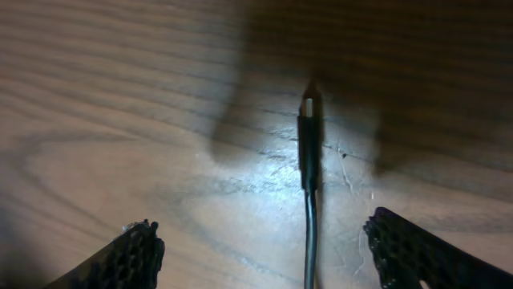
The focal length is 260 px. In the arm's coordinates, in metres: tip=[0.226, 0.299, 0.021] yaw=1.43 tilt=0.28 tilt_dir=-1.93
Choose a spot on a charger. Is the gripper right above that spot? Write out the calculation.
Charger: pixel (309, 152)
Spot straight below the gripper: (271, 195)
Offset right in the picture ≈ 0.015 m
Offset up in the picture ≈ 0.026 m
Picture right, in the arm's axes = (cos(yaw), sin(yaw)) = (cos(1.43), sin(1.43)) = (0.140, 0.990)
Picture up, in the arm's axes = (-sin(yaw), cos(yaw)) = (-0.990, 0.140)
Move = offset right × picture right + offset up × picture up = 0.015 × (0.140, 0.990) + 0.026 × (-0.990, 0.140) = (-0.024, 0.018) m
Target = tip + move = (0.226, 0.299) + (-0.024, 0.018) = (0.202, 0.317) m
Distance to move = √((-0.024)² + 0.018²) = 0.030 m
Lined up (within 0.02 m)? 0.030 ≥ 0.02, so no
